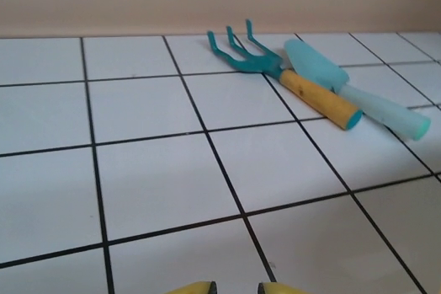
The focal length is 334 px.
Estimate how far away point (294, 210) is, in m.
0.263
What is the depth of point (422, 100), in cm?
41.5
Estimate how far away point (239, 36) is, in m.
0.463
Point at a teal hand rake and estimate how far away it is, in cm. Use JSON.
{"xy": [242, 49], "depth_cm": 42.4}
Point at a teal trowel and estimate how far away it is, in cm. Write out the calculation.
Location: (352, 98)
Opposite edges: (285, 48), (424, 133)
Apparent span = √((424 - 285)² + (133 - 48)²) = 163 px
True span ≈ 18.9 cm
Distance from the camera = focal length × true span / apparent span = 334 × 18.9 / 163 = 38.7 cm
